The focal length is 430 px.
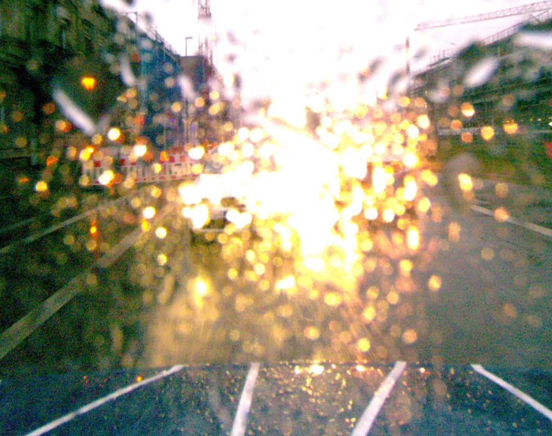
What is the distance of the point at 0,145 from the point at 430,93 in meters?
22.9

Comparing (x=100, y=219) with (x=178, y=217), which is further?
(x=178, y=217)

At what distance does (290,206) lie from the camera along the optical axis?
6642mm

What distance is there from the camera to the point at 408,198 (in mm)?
10040

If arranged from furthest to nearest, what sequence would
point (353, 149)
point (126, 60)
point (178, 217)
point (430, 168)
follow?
point (126, 60) > point (430, 168) > point (178, 217) > point (353, 149)

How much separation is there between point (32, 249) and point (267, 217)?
13.2 feet

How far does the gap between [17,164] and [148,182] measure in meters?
5.57

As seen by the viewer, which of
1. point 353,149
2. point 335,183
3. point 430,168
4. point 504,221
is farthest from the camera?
point 430,168

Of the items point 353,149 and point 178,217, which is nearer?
point 353,149

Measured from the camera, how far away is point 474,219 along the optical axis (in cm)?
799

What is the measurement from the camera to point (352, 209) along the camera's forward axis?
31.4 ft

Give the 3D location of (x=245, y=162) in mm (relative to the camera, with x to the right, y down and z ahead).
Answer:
(-458, -806, 6096)

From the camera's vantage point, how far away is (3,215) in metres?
9.83

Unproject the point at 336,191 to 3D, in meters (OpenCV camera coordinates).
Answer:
(1.38, -0.65, 10.21)

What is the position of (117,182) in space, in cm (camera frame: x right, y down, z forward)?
(-539, -120, 1433)

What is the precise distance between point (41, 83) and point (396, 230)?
15546mm

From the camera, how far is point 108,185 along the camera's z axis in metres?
14.3

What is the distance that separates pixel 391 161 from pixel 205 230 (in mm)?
5192

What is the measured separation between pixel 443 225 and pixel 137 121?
2903cm

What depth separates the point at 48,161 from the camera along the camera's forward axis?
62.0ft

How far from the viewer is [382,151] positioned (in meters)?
9.77

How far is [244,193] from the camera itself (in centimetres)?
636

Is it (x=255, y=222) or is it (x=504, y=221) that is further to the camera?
(x=504, y=221)
